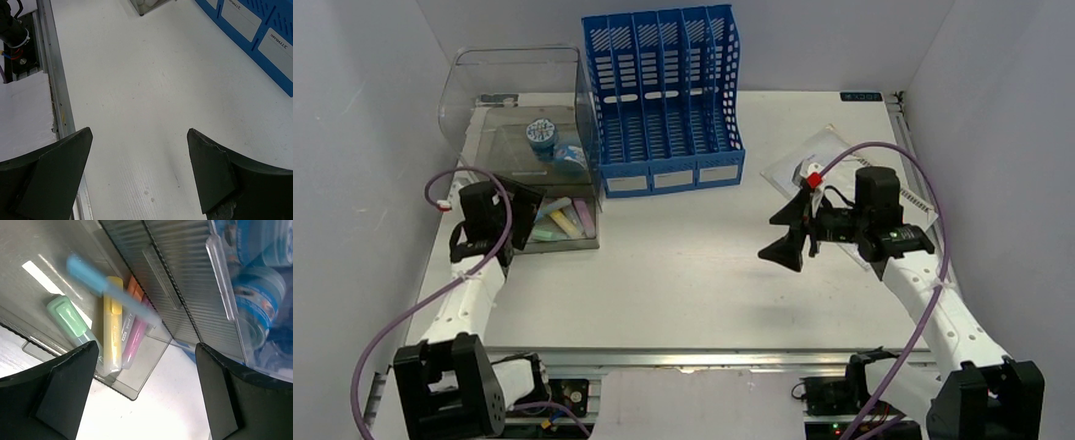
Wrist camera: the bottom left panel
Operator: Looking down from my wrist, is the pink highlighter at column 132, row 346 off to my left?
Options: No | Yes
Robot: Yes
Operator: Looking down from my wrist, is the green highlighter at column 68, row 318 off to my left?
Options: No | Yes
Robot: Yes
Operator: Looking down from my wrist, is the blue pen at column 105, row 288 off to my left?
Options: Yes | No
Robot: Yes
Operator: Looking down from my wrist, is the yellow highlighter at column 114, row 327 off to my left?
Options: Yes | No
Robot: Yes
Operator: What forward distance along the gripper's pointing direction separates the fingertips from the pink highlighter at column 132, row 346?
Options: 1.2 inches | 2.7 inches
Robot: 2.7 inches
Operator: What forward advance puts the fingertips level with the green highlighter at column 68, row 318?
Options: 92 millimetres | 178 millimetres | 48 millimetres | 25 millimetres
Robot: 48 millimetres
